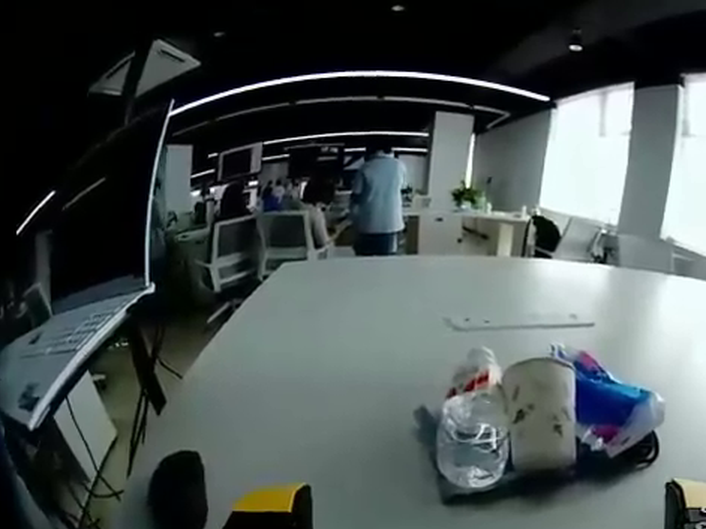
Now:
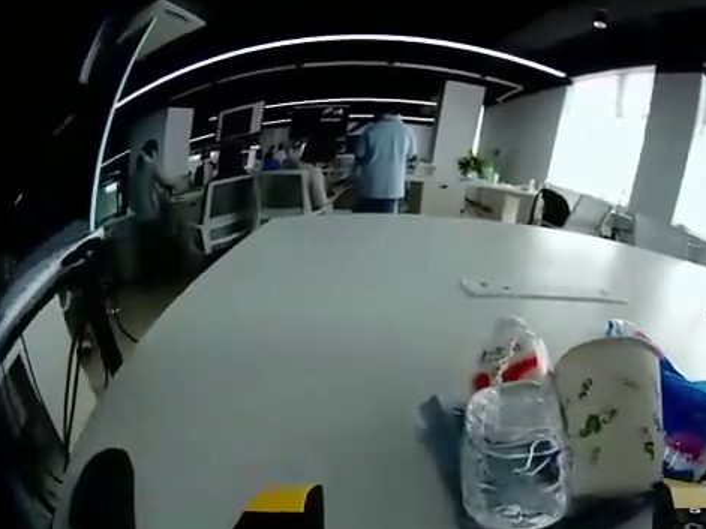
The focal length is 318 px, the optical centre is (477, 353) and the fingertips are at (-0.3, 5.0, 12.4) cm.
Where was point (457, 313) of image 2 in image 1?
[444, 345]
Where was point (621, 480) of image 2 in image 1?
[543, 453]
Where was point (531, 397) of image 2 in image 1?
[483, 401]
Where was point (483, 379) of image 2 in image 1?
[453, 391]
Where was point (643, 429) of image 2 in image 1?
[553, 416]
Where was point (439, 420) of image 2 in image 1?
[428, 421]
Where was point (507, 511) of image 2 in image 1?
[467, 472]
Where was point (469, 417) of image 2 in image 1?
[445, 417]
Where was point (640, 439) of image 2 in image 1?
[551, 423]
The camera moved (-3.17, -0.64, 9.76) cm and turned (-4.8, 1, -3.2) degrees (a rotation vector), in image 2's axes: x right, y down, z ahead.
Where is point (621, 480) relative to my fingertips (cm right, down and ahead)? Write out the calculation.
In image 1: (543, 453)
Lens distortion: too large to triangulate
Depth ≈ 13.9 cm
Right of the camera ≈ 7.3 cm
Down from the camera ≈ 6.4 cm
From the fingertips = (right, down, depth) - fingertips = (7.3, 6.4, 13.9) - (-0.3, 5.0, 12.4) = (7.6, 1.4, 1.5) cm
Between the fingers? no
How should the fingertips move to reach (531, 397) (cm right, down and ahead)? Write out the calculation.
In image 1: (483, 401)
Lens distortion: small
Without the rotation = (483, 401) rotated by (4.8, -1, 3.2) degrees = (475, 374)
Parallax in x = 475 - 531 = -56 px
Pixels from centre = 475 - 477 = -2 px
Depth = (focal length × move right - pixels from centre × move ahead) / parallax = (318 × (-3.17) - (-2) × 9.76) / (-56) = (-1008.06 - (-19.52)) / (-56) = -988.54 / (-56) = 17.7 cm
Right of the camera = (x - centre x) × depth / focal length = (531 - 477) × 17.7 / 318 = 3.0 cm
Down from the camera = (y - centre y) × depth / focal length = (397 - 353) × 17.7 / 318 = 2.4 cm
From the fingertips = (right, down, depth) - fingertips = (3.0, 2.4, 17.7) - (-0.3, 5.0, 12.4) = (3.3, -2.6, 5.3) cm
Between the fingers? no
